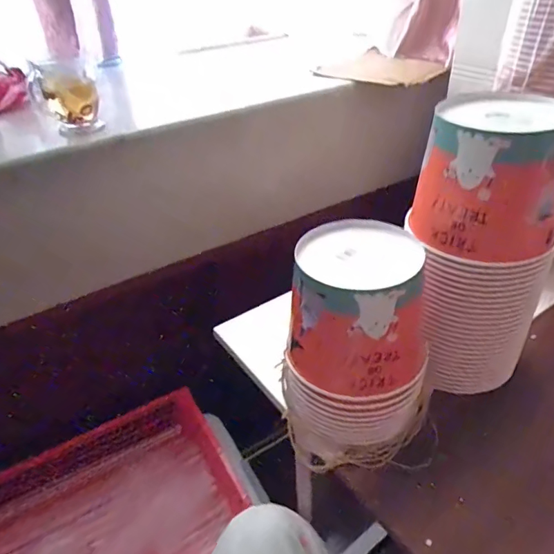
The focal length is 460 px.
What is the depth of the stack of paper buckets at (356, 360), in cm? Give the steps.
Opposite edges: (349, 219), (357, 465)
Actual size: about 27.9 cm
Size in the image = sqrt((357 - 349)^2 + (465 - 219)^2) = 246 px
Distance from the camera = focal length * actual size / size in the image = 460 * 27.9 / 246 = 52.2 cm
